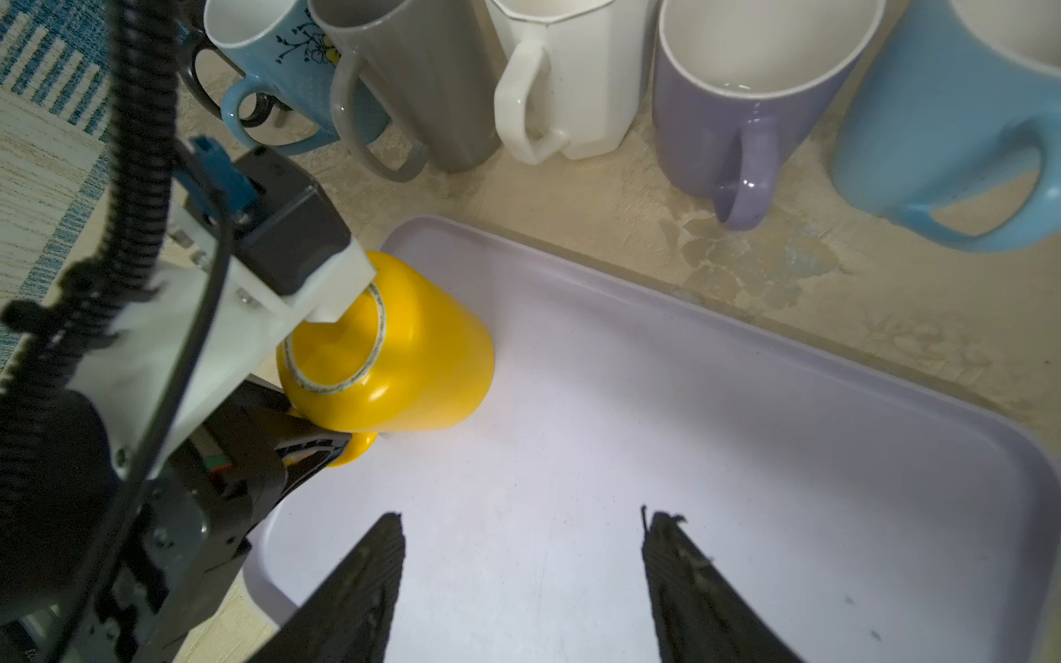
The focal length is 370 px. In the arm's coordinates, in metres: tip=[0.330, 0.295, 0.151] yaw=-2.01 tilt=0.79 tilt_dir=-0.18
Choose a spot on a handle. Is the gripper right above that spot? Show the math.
Handle: pixel (528, 63)
Spot straight below the gripper: (578, 485)
Gap right in the image ≈ -0.002 m
Gap up in the image ≈ 0.175 m
Image right, in the arm's axes = (cos(yaw), sin(yaw)) = (cos(-2.01), sin(-2.01)) = (-0.425, -0.905)
Image up, in the arm's axes = (-sin(yaw), cos(yaw)) = (0.905, -0.425)
Move = gap right × image right + gap up × image up = -0.002 × (-0.425, -0.905) + 0.175 × (0.905, -0.425) = (0.159, -0.073) m
Goal = tip + move = (0.330, 0.295) + (0.159, -0.073) = (0.489, 0.222) m
Length of the move = √(0.159² + (-0.073)²) = 0.175 m
Lined up (within 0.02 m)? 0.175 ≥ 0.02, so no
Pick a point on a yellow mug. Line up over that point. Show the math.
Yellow mug: pixel (392, 369)
Spot straight below the gripper: (578, 485)
Gap right in the image ≈ -0.062 m
Gap up in the image ≈ 0.050 m
Image right, in the arm's axes = (cos(yaw), sin(yaw)) = (cos(-2.01), sin(-2.01)) = (-0.425, -0.905)
Image up, in the arm's axes = (-sin(yaw), cos(yaw)) = (0.905, -0.425)
Move = gap right × image right + gap up × image up = -0.062 × (-0.425, -0.905) + 0.050 × (0.905, -0.425) = (0.072, 0.035) m
Goal = tip + move = (0.330, 0.295) + (0.072, 0.035) = (0.402, 0.330) m
Length of the move = √(0.072² + 0.035²) = 0.080 m
Lined up before the move (within 0.02 m)? 0.080 ≥ 0.02, so no
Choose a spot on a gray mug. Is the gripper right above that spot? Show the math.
Gray mug: pixel (410, 45)
Spot straight below the gripper: (578, 485)
Gap right in the image ≈ -0.064 m
Gap up in the image ≈ 0.206 m
Image right, in the arm's axes = (cos(yaw), sin(yaw)) = (cos(-2.01), sin(-2.01)) = (-0.425, -0.905)
Image up, in the arm's axes = (-sin(yaw), cos(yaw)) = (0.905, -0.425)
Move = gap right × image right + gap up × image up = -0.064 × (-0.425, -0.905) + 0.206 × (0.905, -0.425) = (0.214, -0.030) m
Goal = tip + move = (0.330, 0.295) + (0.214, -0.030) = (0.544, 0.265) m
Length of the move = √(0.214² + (-0.030)²) = 0.216 m
Lined up (within 0.02 m)? 0.216 ≥ 0.02, so no
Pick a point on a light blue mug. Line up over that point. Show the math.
Light blue mug: pixel (952, 122)
Spot straight below the gripper: (578, 485)
Gap right in the image ≈ 0.158 m
Gap up in the image ≈ 0.130 m
Image right, in the arm's axes = (cos(yaw), sin(yaw)) = (cos(-2.01), sin(-2.01)) = (-0.425, -0.905)
Image up, in the arm's axes = (-sin(yaw), cos(yaw)) = (0.905, -0.425)
Move = gap right × image right + gap up × image up = 0.158 × (-0.425, -0.905) + 0.130 × (0.905, -0.425) = (0.051, -0.198) m
Goal = tip + move = (0.330, 0.295) + (0.051, -0.198) = (0.381, 0.097) m
Length of the move = √(0.051² + (-0.198)²) = 0.204 m
Lined up before the move (within 0.02 m)? 0.204 ≥ 0.02, so no
